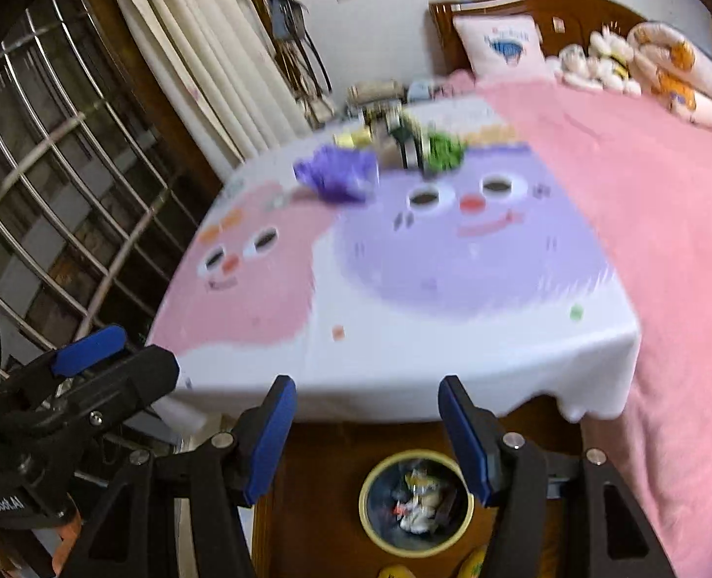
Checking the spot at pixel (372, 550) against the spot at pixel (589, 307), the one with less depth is the spot at pixel (589, 307).
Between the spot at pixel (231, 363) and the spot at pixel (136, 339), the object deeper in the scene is the spot at pixel (136, 339).
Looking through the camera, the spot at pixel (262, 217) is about 50 cm away.
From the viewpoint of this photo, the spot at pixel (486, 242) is 30 cm away.
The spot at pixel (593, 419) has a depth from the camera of 35 cm.
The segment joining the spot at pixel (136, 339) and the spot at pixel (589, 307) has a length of 87 cm.
